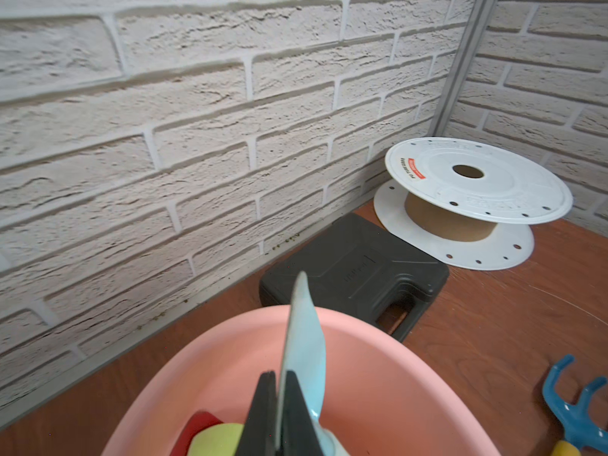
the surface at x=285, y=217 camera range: 49 cm
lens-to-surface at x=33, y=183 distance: 21 cm
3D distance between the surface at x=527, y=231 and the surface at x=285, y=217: 50 cm
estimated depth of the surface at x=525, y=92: 61 cm
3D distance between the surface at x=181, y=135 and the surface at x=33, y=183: 14 cm
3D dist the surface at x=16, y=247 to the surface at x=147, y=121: 17 cm
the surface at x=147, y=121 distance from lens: 25 cm
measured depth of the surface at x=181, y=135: 29 cm
